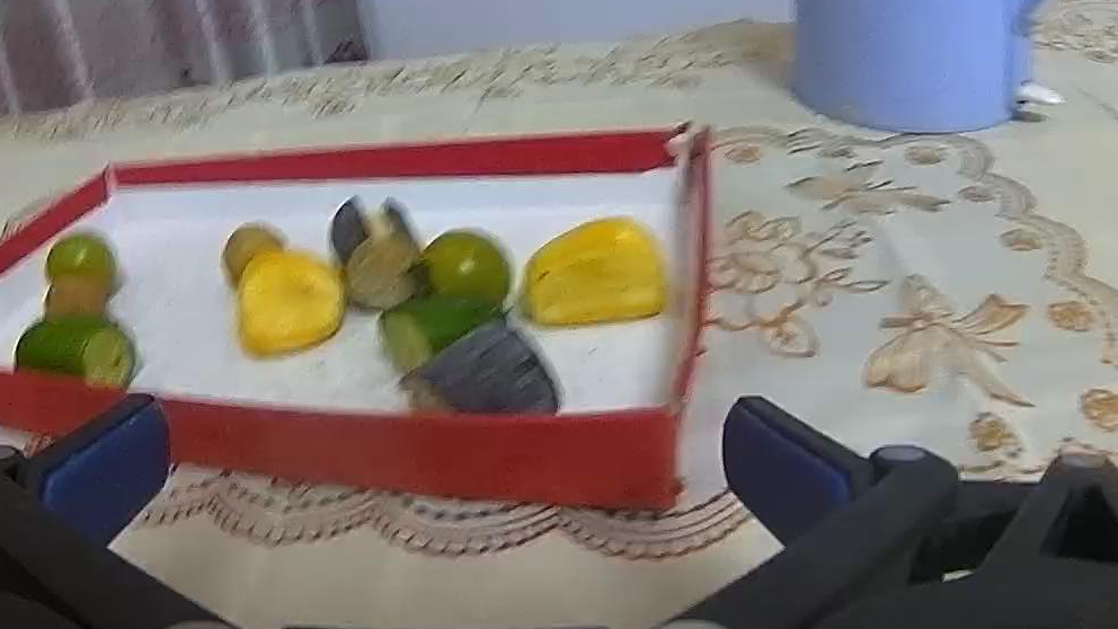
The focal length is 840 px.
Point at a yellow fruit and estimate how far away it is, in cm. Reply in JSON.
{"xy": [605, 268], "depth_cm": 28.0}
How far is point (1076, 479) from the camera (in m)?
0.068
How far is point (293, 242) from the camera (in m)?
0.394
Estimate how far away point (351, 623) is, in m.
0.189
